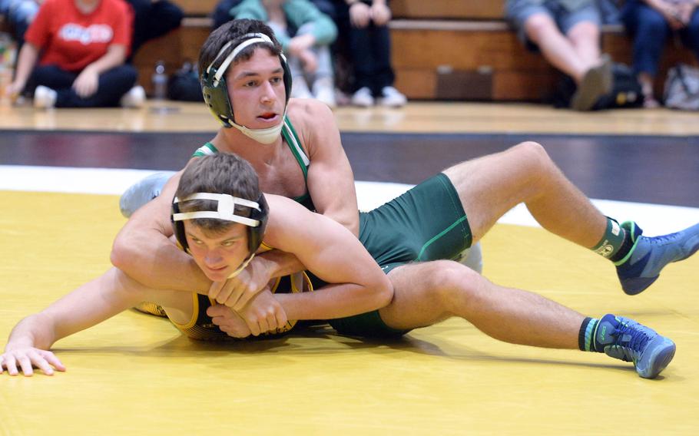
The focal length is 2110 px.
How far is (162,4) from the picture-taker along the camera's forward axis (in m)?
17.0

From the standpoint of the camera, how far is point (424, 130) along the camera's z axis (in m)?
14.1

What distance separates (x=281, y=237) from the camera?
196 inches

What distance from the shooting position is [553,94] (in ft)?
60.2

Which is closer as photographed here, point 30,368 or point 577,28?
point 30,368

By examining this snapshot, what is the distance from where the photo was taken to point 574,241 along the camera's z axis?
6.26 metres

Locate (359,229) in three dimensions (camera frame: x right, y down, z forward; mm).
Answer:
(26, 32, 5676)

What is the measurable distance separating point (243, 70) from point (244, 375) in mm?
911

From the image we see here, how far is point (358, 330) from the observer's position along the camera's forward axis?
5.51 metres

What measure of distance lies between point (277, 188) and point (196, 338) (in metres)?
0.48

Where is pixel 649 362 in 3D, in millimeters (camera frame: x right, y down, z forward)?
(662, 320, 4664)

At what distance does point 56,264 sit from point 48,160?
416cm

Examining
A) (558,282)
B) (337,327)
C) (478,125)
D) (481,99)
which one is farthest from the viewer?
(481,99)

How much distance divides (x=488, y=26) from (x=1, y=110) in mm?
4782

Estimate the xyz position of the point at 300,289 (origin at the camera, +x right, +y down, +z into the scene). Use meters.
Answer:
(-0.12, 0.18, 5.38)

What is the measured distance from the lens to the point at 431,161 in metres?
11.5

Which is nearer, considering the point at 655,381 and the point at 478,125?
the point at 655,381

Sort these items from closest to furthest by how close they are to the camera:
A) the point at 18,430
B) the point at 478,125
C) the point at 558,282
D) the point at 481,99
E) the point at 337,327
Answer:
the point at 18,430 → the point at 337,327 → the point at 558,282 → the point at 478,125 → the point at 481,99

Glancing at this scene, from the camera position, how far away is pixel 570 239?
20.6 feet

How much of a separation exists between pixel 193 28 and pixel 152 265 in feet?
42.9

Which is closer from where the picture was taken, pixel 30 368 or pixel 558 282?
pixel 30 368

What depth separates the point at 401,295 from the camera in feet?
17.1

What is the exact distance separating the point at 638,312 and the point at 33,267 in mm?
1970
